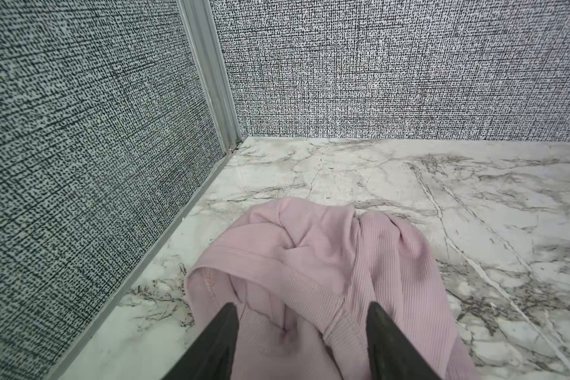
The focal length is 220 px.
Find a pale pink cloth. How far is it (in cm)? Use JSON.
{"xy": [302, 263], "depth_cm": 18.7}
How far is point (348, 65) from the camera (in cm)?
42.7
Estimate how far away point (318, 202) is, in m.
0.323
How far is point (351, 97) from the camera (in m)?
0.459
